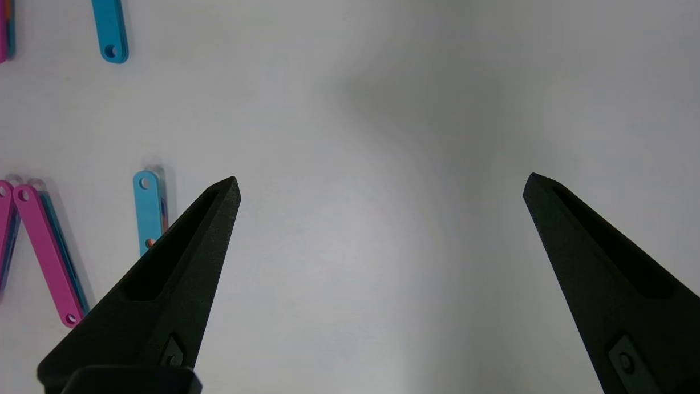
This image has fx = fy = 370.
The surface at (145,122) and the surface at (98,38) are 67 millimetres apart.
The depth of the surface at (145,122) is 299 millimetres.
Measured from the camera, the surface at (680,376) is 65 millimetres away.
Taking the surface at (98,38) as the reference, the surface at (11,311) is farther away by 57 millimetres.
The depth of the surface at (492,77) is 268 millimetres.
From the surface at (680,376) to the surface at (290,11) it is 288 millimetres.
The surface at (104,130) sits 303 millimetres from the camera.
